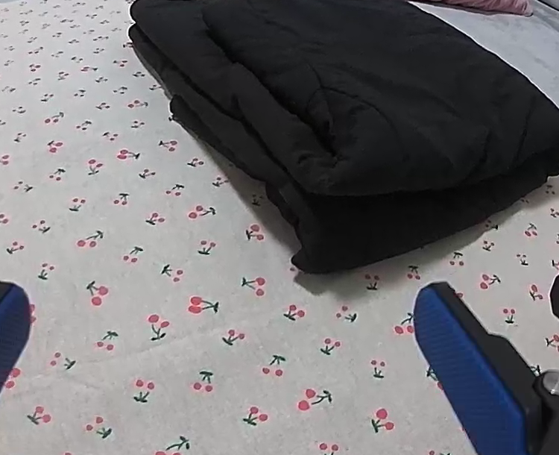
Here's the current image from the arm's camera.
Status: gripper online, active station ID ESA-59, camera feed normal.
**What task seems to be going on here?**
Folding or handling laundry

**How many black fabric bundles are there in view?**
Just one

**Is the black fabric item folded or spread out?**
Folded

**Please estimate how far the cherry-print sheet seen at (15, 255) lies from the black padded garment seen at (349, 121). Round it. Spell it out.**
twenty-two centimetres

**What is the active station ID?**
ESA-59

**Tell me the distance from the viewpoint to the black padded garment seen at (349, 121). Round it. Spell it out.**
twenty-six centimetres

